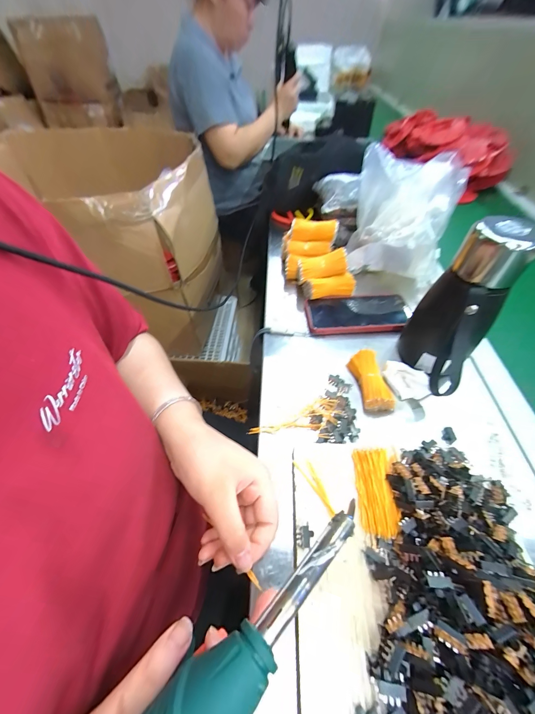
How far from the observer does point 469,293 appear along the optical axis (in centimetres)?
28.7

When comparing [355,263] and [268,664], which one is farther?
[355,263]

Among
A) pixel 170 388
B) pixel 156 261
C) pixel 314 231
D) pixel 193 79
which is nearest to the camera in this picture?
pixel 170 388

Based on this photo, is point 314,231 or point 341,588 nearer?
point 341,588

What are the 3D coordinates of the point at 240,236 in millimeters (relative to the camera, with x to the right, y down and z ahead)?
(-112, -496, 1134)

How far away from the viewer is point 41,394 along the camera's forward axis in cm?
17.7

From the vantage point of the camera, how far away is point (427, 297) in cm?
35.1

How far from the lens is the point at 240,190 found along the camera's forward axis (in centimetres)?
111.2

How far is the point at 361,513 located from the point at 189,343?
76.0cm

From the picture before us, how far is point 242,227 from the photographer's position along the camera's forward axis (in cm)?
107.7

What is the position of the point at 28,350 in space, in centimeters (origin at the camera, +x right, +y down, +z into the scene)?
(-15.6, -0.4, 18.0)

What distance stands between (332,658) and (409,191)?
1.929 ft

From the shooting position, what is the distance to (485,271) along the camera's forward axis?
293mm

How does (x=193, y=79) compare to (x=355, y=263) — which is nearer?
(x=355, y=263)

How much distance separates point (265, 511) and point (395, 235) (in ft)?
1.493

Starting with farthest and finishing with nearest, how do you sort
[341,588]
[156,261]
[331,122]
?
1. [331,122]
2. [156,261]
3. [341,588]

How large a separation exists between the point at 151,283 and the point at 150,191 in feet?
0.686

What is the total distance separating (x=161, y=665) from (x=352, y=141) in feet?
2.689

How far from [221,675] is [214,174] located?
1162 millimetres

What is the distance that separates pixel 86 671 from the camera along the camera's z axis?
0.185 meters

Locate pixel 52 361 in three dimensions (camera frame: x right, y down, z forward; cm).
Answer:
(-14.8, 0.3, 19.1)

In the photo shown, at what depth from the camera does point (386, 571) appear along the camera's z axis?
0.224m

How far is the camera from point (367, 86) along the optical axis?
1841 millimetres
